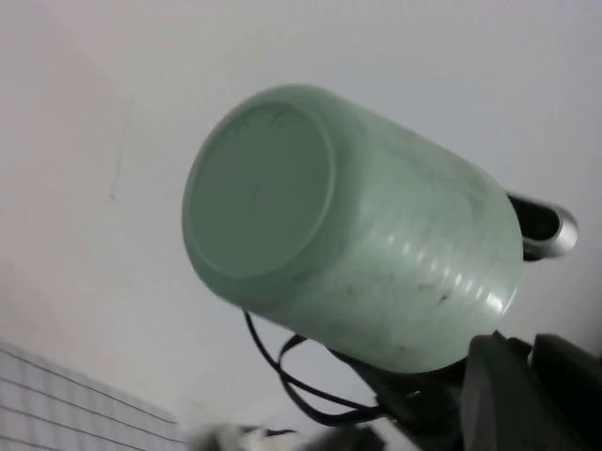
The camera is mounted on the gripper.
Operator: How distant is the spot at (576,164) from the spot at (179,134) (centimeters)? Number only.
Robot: 87
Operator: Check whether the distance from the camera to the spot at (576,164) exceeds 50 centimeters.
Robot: Yes
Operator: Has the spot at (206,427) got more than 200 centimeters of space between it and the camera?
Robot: No
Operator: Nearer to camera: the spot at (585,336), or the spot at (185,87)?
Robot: spot at (185,87)
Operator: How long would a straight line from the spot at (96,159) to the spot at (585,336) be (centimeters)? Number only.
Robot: 222
